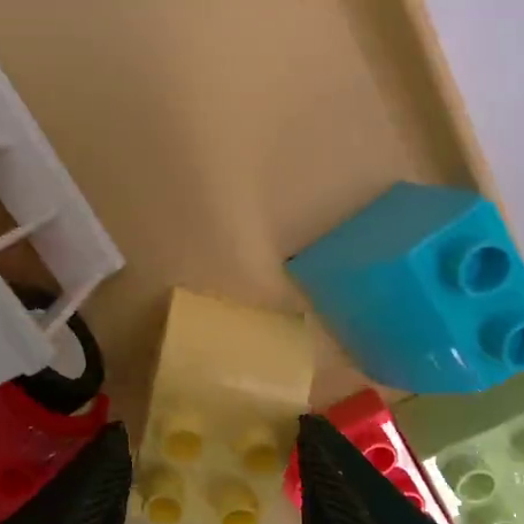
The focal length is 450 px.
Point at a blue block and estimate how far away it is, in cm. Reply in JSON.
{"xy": [410, 289], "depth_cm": 7.5}
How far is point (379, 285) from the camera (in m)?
0.079
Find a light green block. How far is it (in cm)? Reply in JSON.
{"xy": [496, 449], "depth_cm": 9.7}
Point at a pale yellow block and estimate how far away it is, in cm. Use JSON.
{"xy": [232, 357], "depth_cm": 8.9}
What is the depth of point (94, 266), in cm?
9.6
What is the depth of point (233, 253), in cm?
10.1
